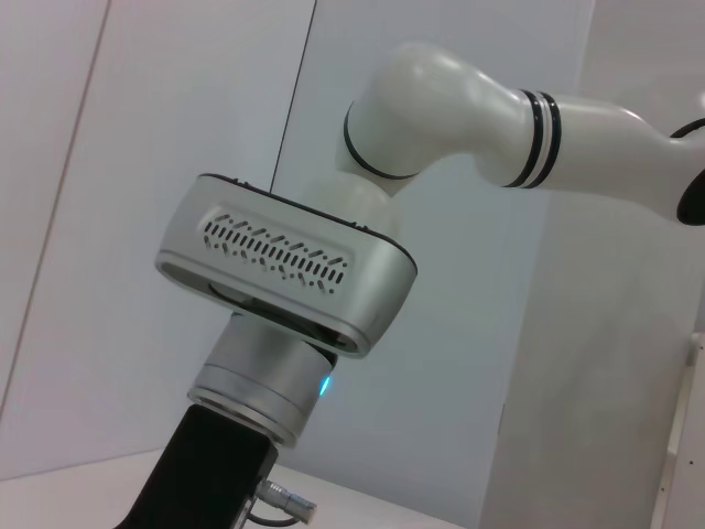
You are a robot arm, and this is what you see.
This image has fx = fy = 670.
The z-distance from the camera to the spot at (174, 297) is 2.6 feet.
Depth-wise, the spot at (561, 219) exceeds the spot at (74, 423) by 3.3 feet.
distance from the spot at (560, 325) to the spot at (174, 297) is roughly 3.6 feet
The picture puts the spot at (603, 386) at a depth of 5.2 feet.
